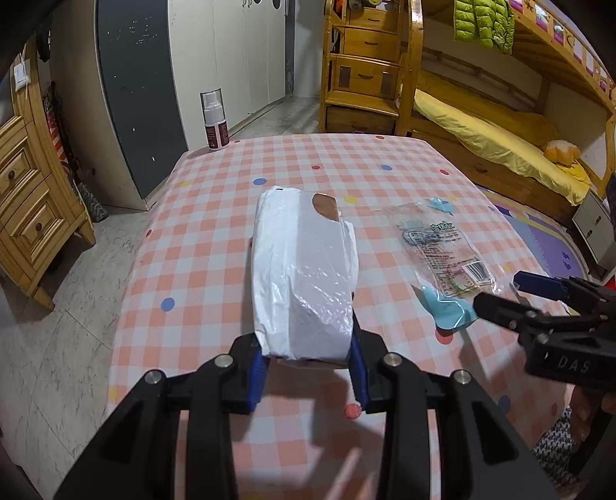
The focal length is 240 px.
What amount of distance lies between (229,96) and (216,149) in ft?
4.280

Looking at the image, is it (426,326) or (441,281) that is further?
(441,281)

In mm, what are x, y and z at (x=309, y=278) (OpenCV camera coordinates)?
(1, 8, 107)

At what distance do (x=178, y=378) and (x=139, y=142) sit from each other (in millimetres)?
1055

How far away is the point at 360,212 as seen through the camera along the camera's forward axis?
219 mm

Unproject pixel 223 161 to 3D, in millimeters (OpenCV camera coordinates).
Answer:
(-114, -135, 291)

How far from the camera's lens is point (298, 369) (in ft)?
0.418

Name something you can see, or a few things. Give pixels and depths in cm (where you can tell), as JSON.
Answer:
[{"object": "checked tablecloth", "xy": [216, 246], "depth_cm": 18.8}, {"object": "spray bottle", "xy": [214, 119], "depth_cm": 28.1}, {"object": "wooden drawer cabinet", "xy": [27, 215]}, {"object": "bunk bed", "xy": [493, 127]}, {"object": "white plastic package", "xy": [304, 277], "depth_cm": 10.7}]

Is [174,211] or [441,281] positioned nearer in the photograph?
[441,281]

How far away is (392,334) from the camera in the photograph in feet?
0.466

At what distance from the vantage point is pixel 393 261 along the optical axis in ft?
0.595

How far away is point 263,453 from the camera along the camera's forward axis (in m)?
0.094

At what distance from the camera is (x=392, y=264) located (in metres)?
0.179

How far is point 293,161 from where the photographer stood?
284 mm

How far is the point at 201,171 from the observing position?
0.274 m

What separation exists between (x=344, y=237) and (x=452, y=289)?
0.104m

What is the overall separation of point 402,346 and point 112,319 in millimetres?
832

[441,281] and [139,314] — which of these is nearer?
[139,314]
